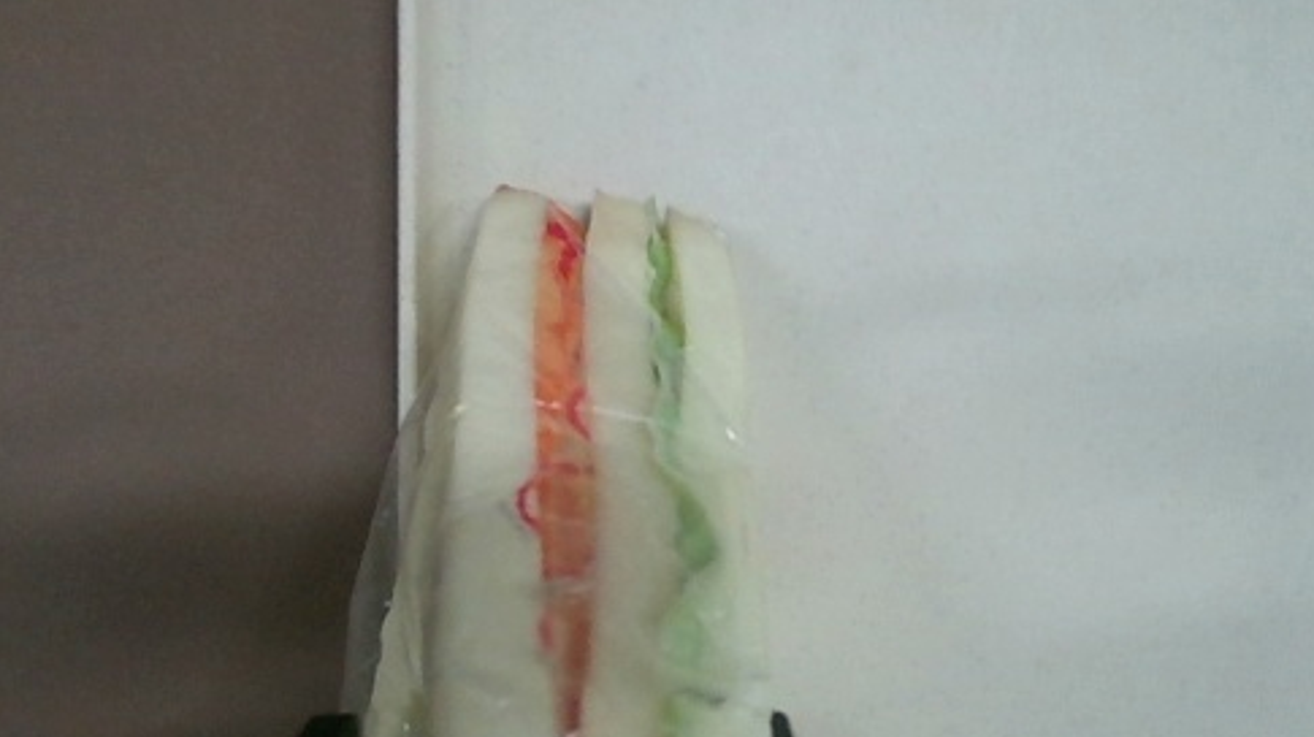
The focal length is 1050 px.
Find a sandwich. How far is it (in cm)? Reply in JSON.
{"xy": [564, 727], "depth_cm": 13.4}
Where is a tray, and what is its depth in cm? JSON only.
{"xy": [1125, 174], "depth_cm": 23.8}
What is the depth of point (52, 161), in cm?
21.1
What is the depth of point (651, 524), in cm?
14.7
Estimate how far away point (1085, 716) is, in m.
0.23
